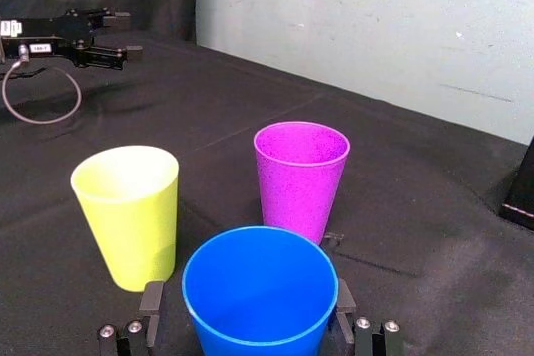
<question>Verify: width of the yellow-green cup @ [124, 185] > 40 mm? Answer yes or no.</question>
<answer>Yes.</answer>
<question>Depth to the blue cup @ [260, 286], please. In millimetres, please. No need to be exact.</question>
<answer>191</answer>
<question>The yellow-green cup @ [124, 185] is how far from the camera? In millimetres, please. No need to be exact.</question>
<answer>264</answer>
<question>I need the length of the yellow-green cup @ [124, 185]. In millimetres, please. No need to be exact.</question>
<answer>93</answer>
